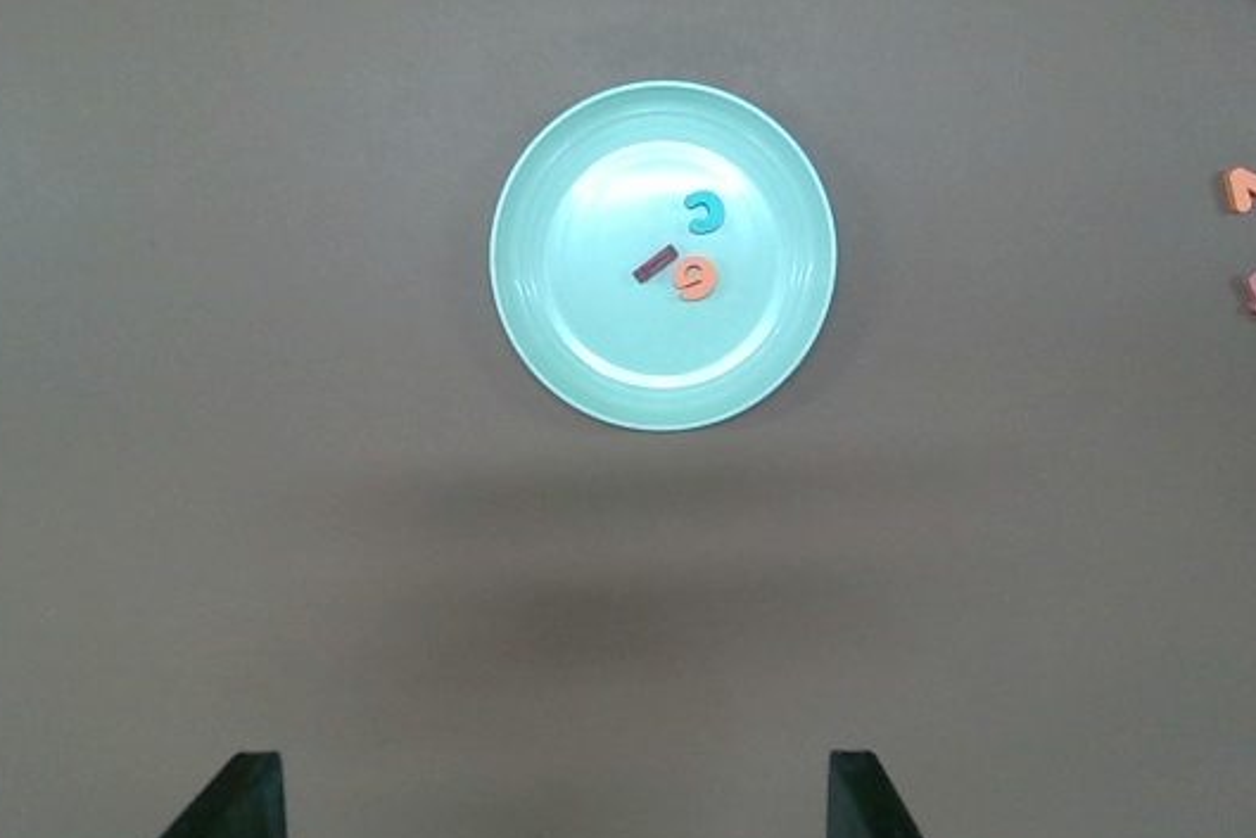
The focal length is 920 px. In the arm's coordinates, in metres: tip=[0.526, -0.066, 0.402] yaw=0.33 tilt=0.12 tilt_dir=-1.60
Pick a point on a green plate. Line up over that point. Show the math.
Green plate: at (635, 354)
Where the gripper would land: (627, 396)
Offset right in the picture ~ 0.005 m
Offset up in the picture ~ 0.025 m
Picture right, in the arm's axes = (cos(yaw), sin(yaw)) = (cos(0.33), sin(0.33)) = (0.946, 0.324)
Picture up, in the arm's axes = (-sin(yaw), cos(yaw)) = (-0.324, 0.946)
Move = offset right * picture right + offset up * picture up = 0.005 * (0.946, 0.324) + 0.025 * (-0.324, 0.946) = (-0.003, 0.025) m
New position = tip + move = (0.526, -0.066) + (-0.003, 0.025) = (0.523, -0.041) m
Distance to move = sqrt((-0.003)**2 + 0.025**2) = 0.025 m
Lined up before the move (within 0.02 m)? 0.025 >= 0.02, so no
